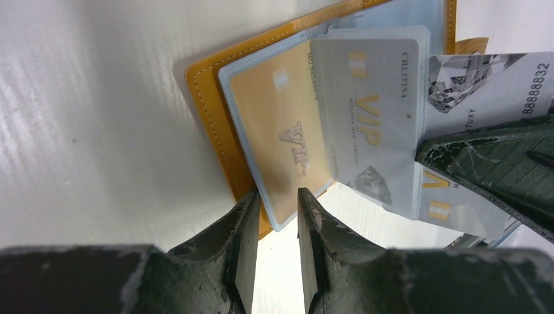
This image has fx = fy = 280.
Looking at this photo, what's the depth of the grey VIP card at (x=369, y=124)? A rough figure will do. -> The camera is 0.13 m from the grey VIP card at (x=369, y=124).
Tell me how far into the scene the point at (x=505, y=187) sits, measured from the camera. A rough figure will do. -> Looks like 0.11 m.
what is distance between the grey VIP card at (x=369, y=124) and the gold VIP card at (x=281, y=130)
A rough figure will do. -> 0.04 m or so.
